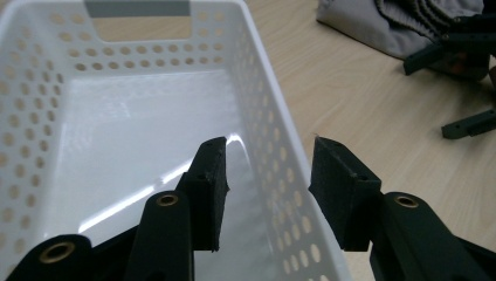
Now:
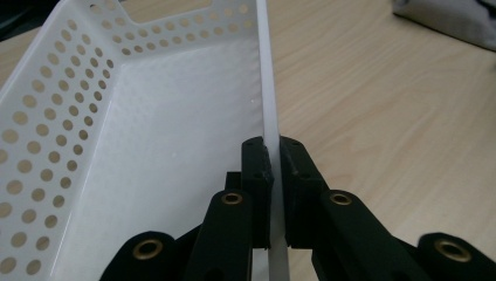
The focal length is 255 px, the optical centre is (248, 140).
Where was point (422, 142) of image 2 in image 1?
[329, 129]
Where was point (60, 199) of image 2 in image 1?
out of view
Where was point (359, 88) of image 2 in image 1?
[279, 82]
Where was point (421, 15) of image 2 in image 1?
[338, 23]
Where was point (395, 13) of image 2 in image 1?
[318, 20]
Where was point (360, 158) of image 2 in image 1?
hidden
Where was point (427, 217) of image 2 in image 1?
hidden
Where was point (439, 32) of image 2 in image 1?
[353, 38]
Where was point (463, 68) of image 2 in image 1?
[370, 69]
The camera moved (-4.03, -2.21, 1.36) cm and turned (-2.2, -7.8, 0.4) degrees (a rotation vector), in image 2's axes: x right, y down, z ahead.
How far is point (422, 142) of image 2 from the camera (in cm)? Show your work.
Match in image 1: (329, 129)
Lens distortion: small
Without the rotation = (329, 129) rotated by (2.2, 7.8, -0.4) degrees = (369, 118)
Shift in x = 369 - 422 = -53 px
Pixels from centre = 369 - 248 = 121 px
Depth = (focal length * move right - pixels from centre * move ahead) / shift = (255 * (-4.03) - 121 * 1.36) / (-53) = (-1027.65 - 164.56) / (-53) = -1192.21 / (-53) = 22.5 cm
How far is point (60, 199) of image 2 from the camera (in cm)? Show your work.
Match in image 1: out of view, so can't triangulate
Estimated depth ≈ 18.3 cm
